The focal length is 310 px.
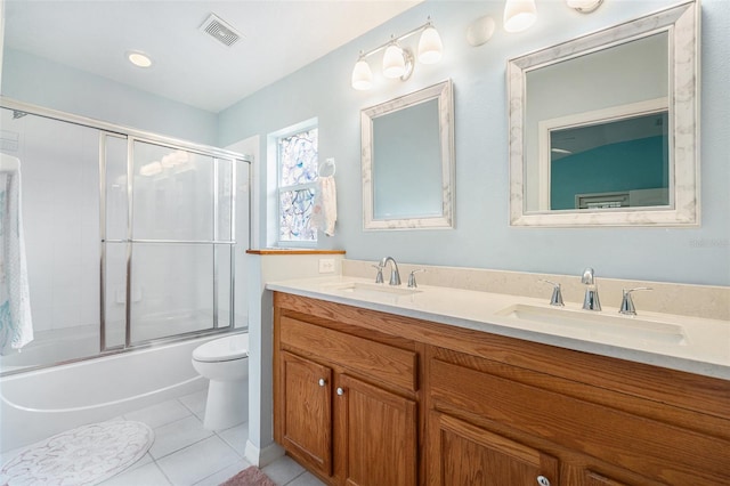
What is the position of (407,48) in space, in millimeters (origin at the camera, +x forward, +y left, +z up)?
(1721, -237, 1076)

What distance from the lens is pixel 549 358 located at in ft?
2.53

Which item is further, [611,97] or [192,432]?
[192,432]

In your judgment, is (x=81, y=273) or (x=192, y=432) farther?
(x=81, y=273)

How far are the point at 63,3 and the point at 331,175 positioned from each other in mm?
1762

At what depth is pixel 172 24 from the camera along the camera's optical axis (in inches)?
75.5

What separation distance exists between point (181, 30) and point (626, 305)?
272 cm

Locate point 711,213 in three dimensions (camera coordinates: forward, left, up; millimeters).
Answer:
(995, -1107, 93)

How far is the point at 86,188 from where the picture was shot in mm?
2547

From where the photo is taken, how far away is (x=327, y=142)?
212cm

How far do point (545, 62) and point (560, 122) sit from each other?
0.26m

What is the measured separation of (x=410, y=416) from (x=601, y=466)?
1.68 feet

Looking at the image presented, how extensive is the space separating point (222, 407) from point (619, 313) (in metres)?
2.05

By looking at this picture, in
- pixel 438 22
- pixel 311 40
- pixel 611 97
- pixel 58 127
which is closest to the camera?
pixel 611 97

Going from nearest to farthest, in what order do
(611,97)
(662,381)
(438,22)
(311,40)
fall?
1. (662,381)
2. (611,97)
3. (438,22)
4. (311,40)

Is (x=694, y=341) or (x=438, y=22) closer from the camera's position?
(x=694, y=341)

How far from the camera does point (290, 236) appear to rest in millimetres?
2668

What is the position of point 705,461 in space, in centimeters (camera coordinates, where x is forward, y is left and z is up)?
(60, -66, -42)

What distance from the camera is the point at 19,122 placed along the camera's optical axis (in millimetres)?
2215

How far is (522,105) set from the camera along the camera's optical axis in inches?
52.4

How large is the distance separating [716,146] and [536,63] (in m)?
0.67

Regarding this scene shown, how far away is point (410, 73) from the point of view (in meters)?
1.71

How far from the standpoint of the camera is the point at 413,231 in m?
1.69
